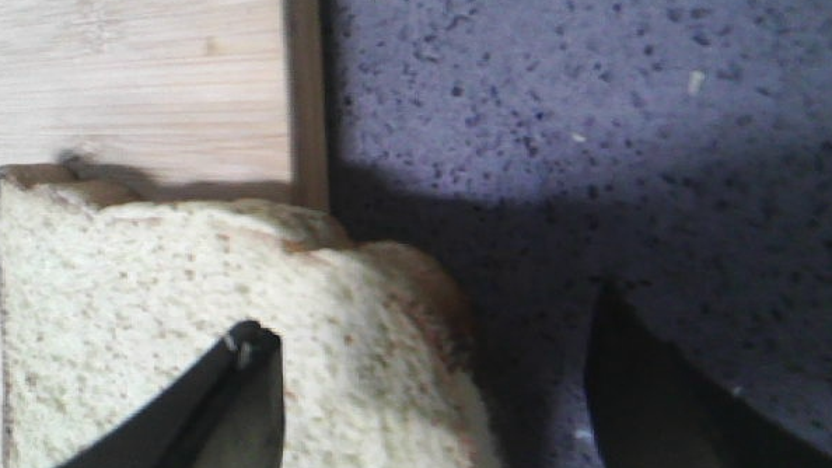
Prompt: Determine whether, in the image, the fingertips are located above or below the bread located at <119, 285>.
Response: below

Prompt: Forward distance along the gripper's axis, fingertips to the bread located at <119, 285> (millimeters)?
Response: 53 mm

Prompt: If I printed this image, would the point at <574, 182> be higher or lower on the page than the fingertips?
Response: higher

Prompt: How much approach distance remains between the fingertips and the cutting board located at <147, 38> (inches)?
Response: 3.3 in

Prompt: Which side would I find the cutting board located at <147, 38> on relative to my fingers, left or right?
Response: left

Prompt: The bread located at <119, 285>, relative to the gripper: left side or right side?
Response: left

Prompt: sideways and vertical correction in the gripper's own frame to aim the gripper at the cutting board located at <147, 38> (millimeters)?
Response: left 74 mm, up 41 mm

